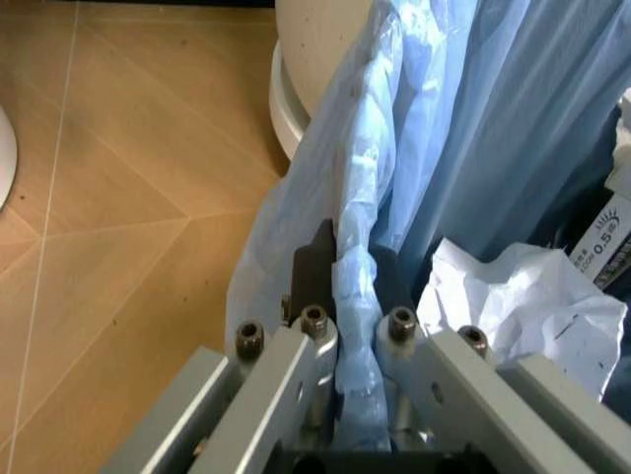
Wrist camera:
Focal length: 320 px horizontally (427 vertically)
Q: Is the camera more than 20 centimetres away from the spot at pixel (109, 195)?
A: Yes.
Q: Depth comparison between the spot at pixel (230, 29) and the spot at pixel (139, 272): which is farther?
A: The spot at pixel (230, 29).
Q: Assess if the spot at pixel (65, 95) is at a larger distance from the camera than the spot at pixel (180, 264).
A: Yes.
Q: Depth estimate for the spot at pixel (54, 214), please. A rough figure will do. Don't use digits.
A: Forty-six centimetres.
